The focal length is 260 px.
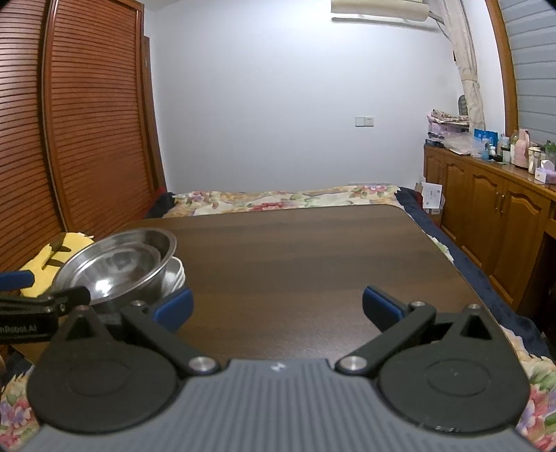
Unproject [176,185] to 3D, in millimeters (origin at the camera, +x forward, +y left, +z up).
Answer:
(2408, 1028, 432)

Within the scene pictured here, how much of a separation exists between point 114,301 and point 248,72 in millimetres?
2252

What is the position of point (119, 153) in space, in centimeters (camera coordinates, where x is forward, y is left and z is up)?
(108.9, 81.4, 38.3)

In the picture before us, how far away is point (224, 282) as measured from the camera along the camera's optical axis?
0.33m

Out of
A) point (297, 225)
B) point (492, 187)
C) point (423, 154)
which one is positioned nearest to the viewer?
point (297, 225)

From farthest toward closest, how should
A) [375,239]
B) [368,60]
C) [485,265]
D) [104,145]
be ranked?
[368,60], [485,265], [104,145], [375,239]

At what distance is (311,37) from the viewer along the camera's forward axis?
68.73 inches

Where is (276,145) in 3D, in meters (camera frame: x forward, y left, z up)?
(2.166, 0.026, 0.726)

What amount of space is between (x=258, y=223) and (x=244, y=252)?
11.2 cm

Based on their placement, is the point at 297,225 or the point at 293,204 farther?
the point at 293,204

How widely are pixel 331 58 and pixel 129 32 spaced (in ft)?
5.22

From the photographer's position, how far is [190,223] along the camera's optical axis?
0.54 m

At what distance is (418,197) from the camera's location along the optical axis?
1.35 metres

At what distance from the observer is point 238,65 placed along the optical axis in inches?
74.87

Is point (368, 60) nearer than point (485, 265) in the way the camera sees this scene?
No

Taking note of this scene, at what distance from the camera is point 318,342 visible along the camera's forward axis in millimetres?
224

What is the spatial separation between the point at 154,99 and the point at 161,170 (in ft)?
2.39

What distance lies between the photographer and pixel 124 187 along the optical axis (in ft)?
3.77

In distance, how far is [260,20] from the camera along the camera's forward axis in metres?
1.71

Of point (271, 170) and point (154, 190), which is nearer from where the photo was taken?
point (154, 190)

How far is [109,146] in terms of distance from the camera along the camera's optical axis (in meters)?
1.00

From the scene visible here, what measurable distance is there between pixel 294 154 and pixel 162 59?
162.0 cm

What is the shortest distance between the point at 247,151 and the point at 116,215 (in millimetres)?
1383
